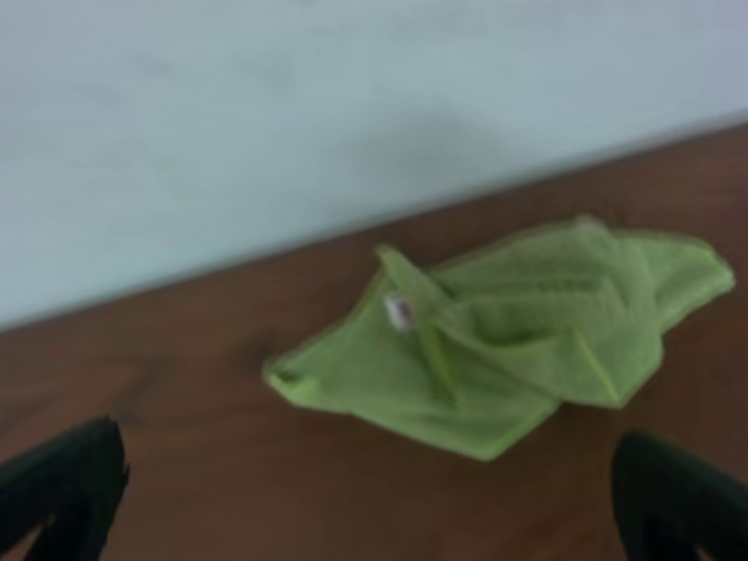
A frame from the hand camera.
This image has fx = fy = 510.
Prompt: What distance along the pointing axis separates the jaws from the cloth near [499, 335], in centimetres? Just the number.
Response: 17.4

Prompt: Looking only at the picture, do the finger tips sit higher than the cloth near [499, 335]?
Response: no

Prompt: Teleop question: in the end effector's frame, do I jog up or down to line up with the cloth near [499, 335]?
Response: down

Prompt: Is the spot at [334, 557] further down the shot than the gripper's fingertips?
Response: yes

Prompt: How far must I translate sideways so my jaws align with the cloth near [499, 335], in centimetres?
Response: 7.5 to the right

